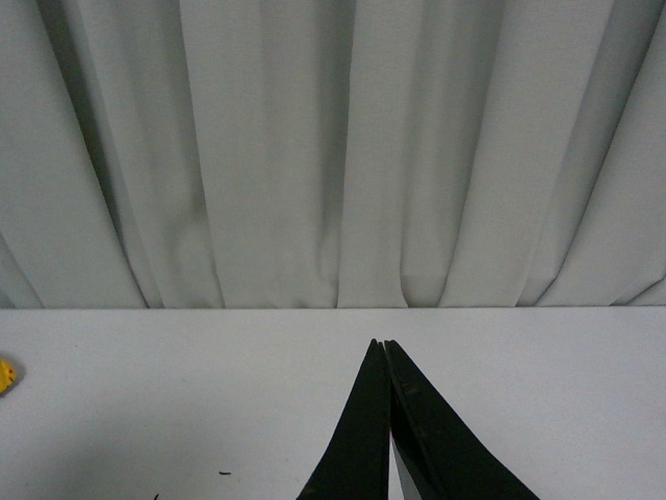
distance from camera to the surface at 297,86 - 34.6 cm
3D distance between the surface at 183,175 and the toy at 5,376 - 26.8 cm
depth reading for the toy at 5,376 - 41.0 cm
